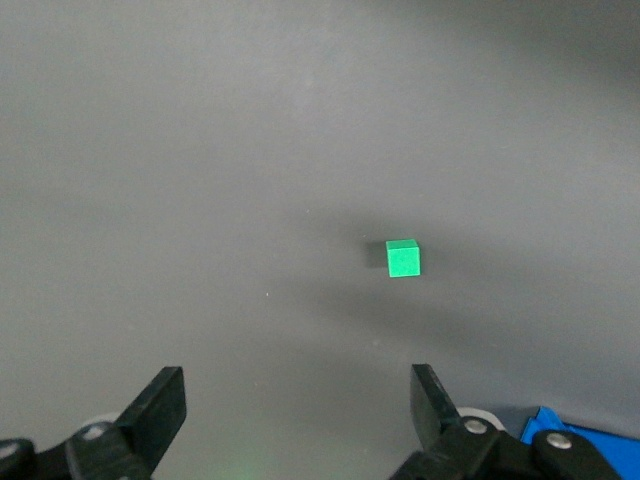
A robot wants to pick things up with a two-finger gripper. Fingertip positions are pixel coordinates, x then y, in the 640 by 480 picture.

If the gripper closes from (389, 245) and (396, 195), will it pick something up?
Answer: No

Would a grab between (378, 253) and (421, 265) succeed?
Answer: Yes

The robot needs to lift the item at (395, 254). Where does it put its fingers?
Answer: [[378, 257], [424, 253]]

